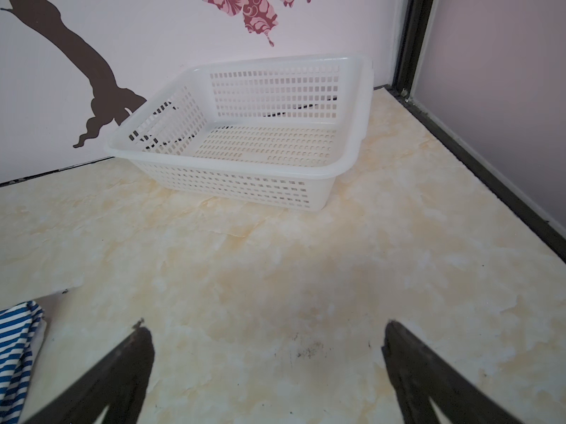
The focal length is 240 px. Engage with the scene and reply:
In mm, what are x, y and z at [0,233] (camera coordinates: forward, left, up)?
(402, 515, -37)

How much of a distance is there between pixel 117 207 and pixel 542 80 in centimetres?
62.2

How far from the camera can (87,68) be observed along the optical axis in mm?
422

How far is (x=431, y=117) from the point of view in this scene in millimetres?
482

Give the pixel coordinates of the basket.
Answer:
(231, 179)

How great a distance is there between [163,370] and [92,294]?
0.152m

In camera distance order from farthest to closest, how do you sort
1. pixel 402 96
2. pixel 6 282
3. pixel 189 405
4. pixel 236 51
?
pixel 402 96, pixel 236 51, pixel 6 282, pixel 189 405

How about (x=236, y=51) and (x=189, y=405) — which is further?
(x=236, y=51)

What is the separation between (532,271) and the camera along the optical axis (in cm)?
24.6

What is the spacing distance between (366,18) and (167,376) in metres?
0.603

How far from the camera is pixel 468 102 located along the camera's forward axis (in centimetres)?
40.1

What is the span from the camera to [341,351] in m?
0.226

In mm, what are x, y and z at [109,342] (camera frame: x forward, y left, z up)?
(260, 194, -137)

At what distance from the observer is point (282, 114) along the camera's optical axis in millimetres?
452

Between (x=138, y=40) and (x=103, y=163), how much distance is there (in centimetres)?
24.5

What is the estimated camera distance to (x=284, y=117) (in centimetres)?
45.2

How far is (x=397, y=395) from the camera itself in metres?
0.092

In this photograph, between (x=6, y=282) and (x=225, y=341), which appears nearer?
(x=225, y=341)
